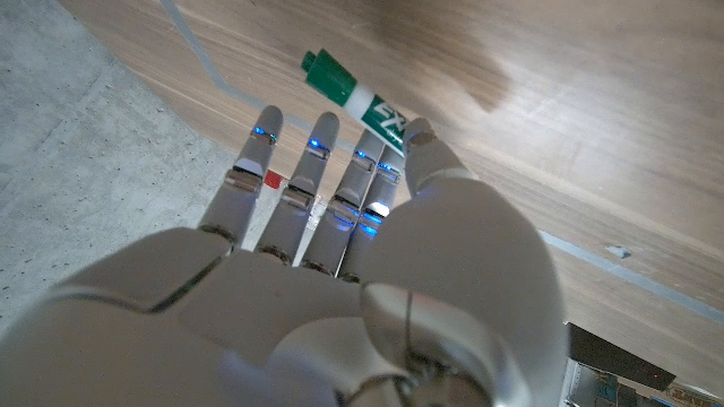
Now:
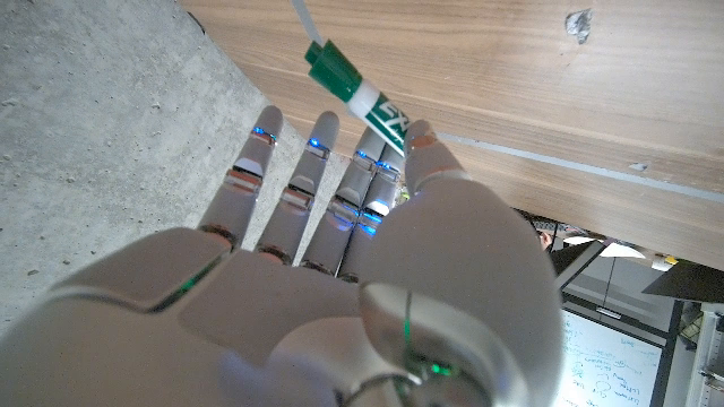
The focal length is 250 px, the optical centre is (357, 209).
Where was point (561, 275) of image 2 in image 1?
hidden
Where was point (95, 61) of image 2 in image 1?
out of view
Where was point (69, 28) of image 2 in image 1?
out of view
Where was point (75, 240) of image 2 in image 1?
out of view
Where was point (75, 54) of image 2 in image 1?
out of view
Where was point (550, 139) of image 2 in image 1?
[512, 189]
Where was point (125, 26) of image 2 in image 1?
out of view
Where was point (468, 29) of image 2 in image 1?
out of view
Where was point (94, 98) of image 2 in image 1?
out of view
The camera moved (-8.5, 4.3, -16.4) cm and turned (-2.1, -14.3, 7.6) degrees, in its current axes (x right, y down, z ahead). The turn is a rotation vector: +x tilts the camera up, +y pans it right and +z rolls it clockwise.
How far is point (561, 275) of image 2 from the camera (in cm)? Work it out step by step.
Match in image 1: hidden, so can't triangulate
Depth by eye ≈ 63.6 cm
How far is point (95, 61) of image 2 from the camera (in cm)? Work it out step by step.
Match in image 1: out of view, so can't triangulate
Depth by eye ≈ 31.1 cm
